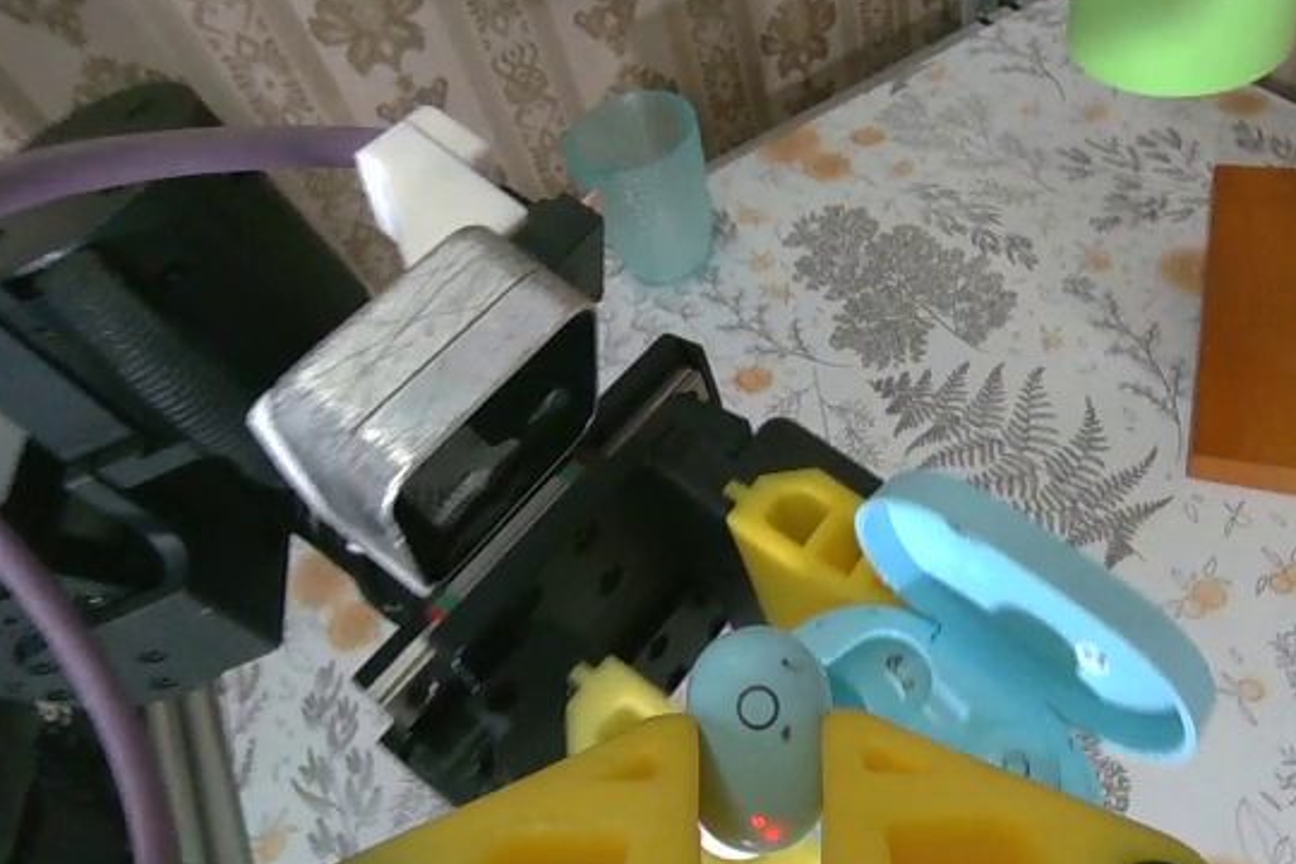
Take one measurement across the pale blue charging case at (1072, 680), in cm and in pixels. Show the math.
Physical size ≈ 5.2 cm
Opposite edges: (890, 589), (1195, 741)
Apparent size = √((1195 - 890)² + (741 - 589)²) = 341 px
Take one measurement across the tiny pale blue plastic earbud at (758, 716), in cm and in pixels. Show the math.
Physical size ≈ 2.1 cm
Opposite edges: (758, 627), (758, 853)
Apparent size = 853 - 627 = 226 px
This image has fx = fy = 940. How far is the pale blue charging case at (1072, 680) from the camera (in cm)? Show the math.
Distance from the camera = focal length · physical size / apparent size = 940 · 5.2 / 341 = 14.3 cm
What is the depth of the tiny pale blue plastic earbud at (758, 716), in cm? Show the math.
Distance from the camera = focal length · physical size / apparent size = 940 · 2.1 / 226 = 8.7 cm
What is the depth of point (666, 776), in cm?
7.8
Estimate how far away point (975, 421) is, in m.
0.479
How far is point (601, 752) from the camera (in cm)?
8.2
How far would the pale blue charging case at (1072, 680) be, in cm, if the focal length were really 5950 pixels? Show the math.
Distance from the camera = focal length · physical size / apparent size = 5950 · 5.2 / 341 = 90.7 cm
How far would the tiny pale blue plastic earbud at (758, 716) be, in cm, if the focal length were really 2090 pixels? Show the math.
Distance from the camera = focal length · physical size / apparent size = 2090 · 2.1 / 226 = 19.4 cm
